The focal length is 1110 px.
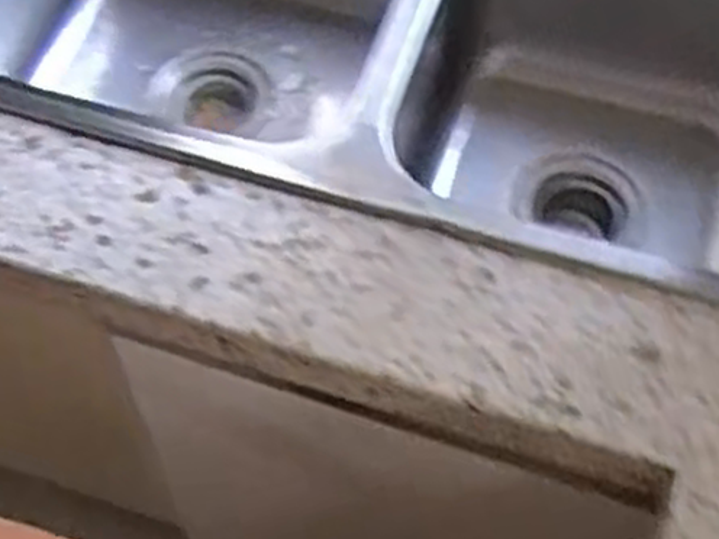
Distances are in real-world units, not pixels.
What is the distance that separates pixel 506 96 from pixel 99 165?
1.357 feet

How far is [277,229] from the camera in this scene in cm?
72.4

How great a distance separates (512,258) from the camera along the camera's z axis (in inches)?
28.24

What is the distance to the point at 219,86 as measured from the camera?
1061 millimetres

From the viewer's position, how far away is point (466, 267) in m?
0.71

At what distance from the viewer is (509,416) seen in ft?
2.20

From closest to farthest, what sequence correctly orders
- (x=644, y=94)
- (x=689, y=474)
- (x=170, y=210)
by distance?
(x=689, y=474)
(x=170, y=210)
(x=644, y=94)

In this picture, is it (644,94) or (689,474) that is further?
(644,94)

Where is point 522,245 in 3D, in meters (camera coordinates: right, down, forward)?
(0.104, -0.016, 0.722)

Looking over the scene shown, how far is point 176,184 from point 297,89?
33.3cm

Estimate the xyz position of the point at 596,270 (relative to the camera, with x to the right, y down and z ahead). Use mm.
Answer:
(148, 0, 713)

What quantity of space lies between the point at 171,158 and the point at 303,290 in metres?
0.14

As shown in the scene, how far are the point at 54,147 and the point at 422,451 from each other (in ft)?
1.13

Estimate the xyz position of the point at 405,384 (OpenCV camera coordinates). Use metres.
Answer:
(0.027, 0.068, 0.678)

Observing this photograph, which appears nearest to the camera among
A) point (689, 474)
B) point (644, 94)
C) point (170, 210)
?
point (689, 474)

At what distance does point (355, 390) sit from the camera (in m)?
0.70

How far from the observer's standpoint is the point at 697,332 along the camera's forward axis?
2.270 ft

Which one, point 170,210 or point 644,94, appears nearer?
point 170,210

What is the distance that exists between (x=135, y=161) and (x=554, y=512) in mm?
386

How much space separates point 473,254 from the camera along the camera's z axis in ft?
2.35

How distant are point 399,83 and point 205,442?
12.29 inches

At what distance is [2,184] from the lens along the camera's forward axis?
2.417 feet
